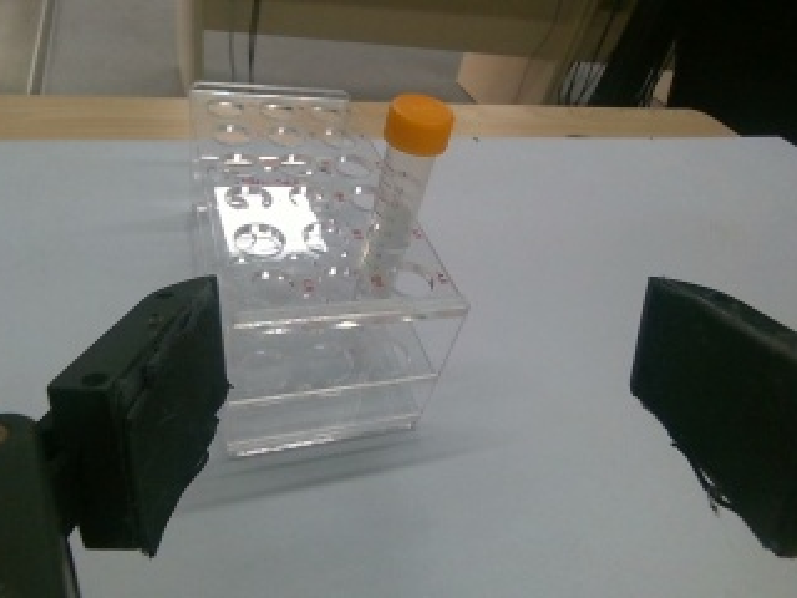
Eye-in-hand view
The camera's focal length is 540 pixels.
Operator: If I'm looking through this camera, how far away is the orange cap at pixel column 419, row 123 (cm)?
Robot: roughly 16.3 cm
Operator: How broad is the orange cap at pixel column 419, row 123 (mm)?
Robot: roughly 19 mm
